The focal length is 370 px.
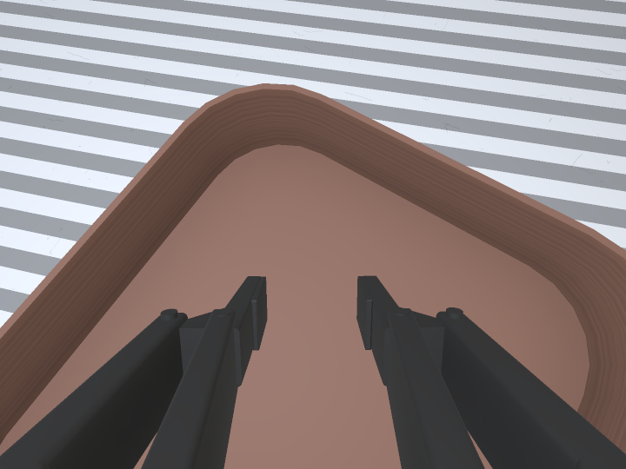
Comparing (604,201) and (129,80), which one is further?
(129,80)

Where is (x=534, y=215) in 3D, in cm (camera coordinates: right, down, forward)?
(10.2, -0.9, 16.9)

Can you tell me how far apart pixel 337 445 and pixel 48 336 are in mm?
153

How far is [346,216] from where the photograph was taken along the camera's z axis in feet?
0.733

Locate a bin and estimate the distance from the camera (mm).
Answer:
(311, 239), 220 mm

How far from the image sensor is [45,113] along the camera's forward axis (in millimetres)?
265

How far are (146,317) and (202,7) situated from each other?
0.243 metres

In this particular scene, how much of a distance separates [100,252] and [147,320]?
0.050 metres

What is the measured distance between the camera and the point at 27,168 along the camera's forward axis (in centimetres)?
25.0

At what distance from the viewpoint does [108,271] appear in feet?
0.636

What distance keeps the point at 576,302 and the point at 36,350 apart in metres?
0.275

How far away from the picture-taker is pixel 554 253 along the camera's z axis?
0.184 m

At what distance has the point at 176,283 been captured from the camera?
215mm

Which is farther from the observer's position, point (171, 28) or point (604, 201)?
point (171, 28)

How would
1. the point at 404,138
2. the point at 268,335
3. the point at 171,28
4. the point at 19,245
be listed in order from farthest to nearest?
the point at 171,28 > the point at 19,245 > the point at 268,335 > the point at 404,138

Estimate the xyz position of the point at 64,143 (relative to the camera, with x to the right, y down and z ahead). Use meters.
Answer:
(-0.172, -0.063, 0.256)

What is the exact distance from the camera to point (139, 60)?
27.8 cm

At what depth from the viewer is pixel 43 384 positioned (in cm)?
19.7
